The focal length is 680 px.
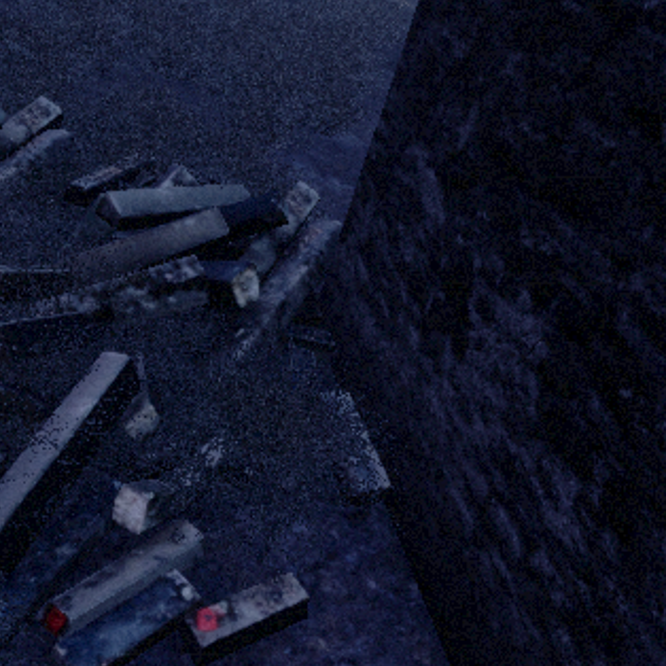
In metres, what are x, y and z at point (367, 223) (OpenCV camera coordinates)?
(0.20, -0.62, 4.02)

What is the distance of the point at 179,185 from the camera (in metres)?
5.02

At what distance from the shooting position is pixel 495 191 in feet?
9.27

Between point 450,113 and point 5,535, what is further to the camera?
point 450,113

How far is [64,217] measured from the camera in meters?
4.38

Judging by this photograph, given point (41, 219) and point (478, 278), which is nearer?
point (478, 278)

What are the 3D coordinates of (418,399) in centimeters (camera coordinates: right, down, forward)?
(41, 34, 328)

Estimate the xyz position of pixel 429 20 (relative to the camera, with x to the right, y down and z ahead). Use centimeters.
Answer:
(48, -155, 356)

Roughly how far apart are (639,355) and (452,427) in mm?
1065

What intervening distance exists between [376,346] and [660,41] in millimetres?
2046

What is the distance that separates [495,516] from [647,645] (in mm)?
793

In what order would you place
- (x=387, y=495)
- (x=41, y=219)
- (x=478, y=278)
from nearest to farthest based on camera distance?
(x=478, y=278) → (x=387, y=495) → (x=41, y=219)

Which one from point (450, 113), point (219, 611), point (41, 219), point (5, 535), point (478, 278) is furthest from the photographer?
point (41, 219)

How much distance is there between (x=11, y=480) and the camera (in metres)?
2.60

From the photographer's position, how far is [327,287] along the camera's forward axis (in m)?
4.55

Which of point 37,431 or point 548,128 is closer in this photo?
point 548,128

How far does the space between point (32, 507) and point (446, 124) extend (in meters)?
2.47

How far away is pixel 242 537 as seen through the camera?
2.90 metres

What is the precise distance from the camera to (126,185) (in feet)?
15.9

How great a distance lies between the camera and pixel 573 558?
2.23 meters

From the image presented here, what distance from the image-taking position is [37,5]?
27.5 feet

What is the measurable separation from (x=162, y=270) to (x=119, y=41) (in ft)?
16.4

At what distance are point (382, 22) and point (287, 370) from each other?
36.0 feet
